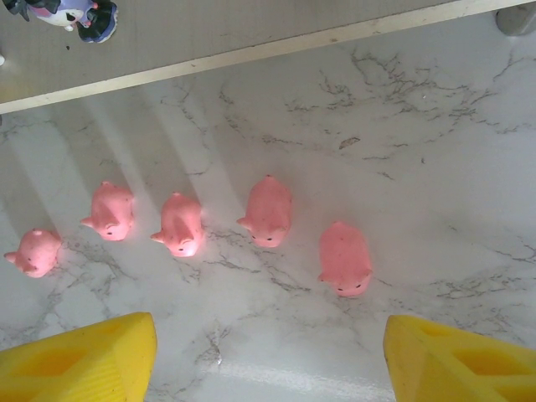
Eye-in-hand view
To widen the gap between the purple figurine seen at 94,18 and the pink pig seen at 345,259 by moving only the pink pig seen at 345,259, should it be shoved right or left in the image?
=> right
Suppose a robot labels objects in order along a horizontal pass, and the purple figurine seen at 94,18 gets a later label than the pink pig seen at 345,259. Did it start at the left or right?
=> right
